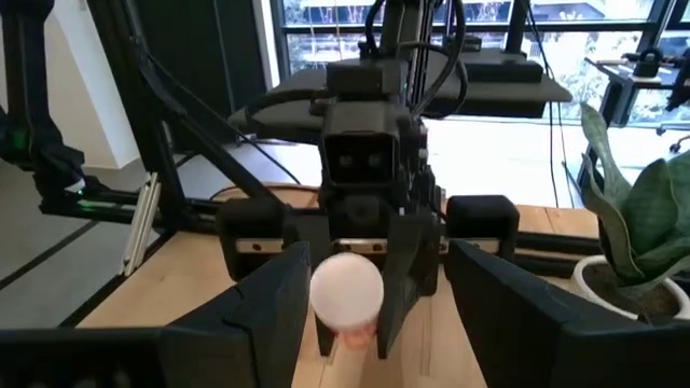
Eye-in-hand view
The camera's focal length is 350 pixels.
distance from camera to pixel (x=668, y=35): 2.715 metres
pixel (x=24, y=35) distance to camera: 0.497 metres
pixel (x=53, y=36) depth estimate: 2.100 metres
